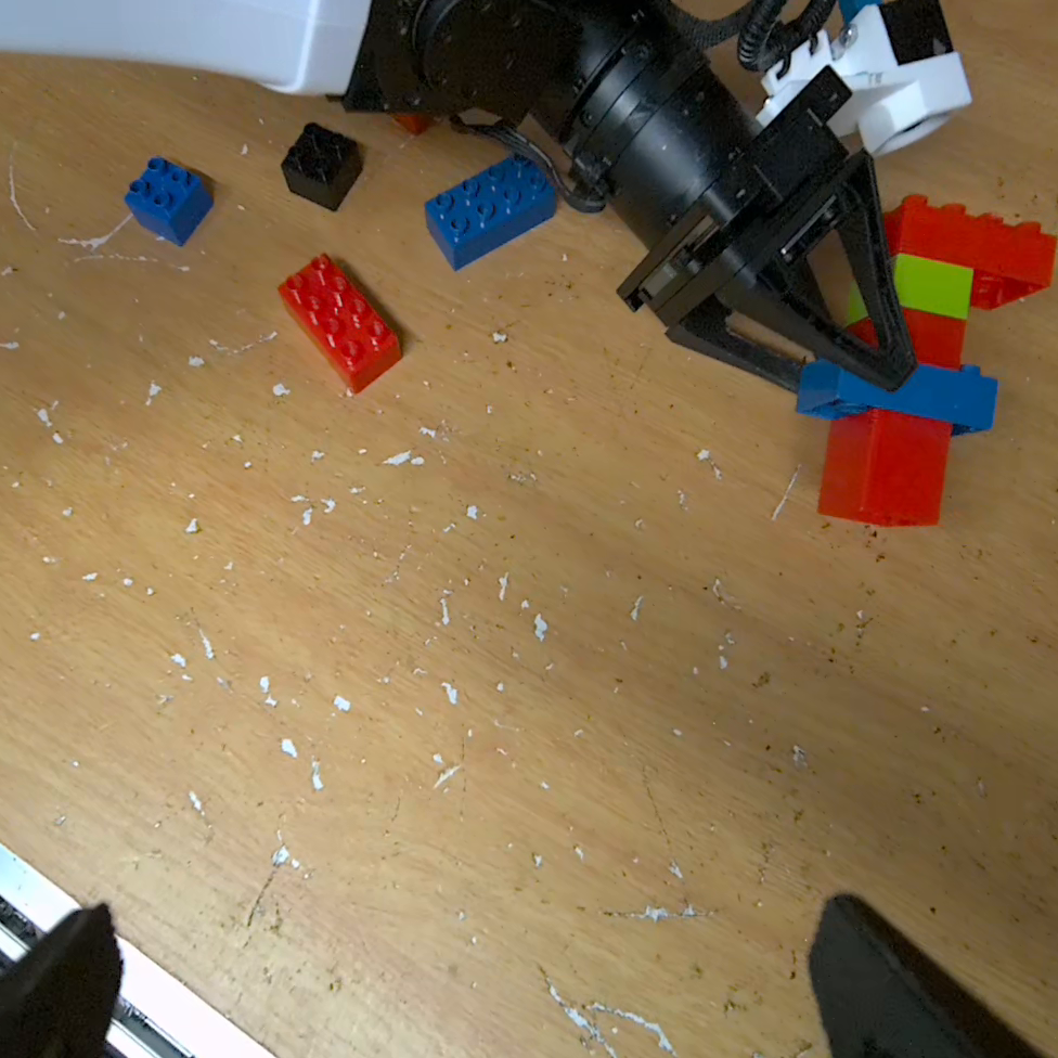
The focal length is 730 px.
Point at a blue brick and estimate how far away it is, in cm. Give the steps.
Position in the image: (480, 215)
Edges: (435, 239), (547, 179)
Apparent size = √((547 - 435)² + (239 - 179)²) = 127 px
Actual size ≈ 6.5 cm
Depth = focal length · actual size / apparent size = 730 · 6.5 / 127 = 37.4 cm
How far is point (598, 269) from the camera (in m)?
0.388
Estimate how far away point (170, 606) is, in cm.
34.9
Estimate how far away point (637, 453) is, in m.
0.357
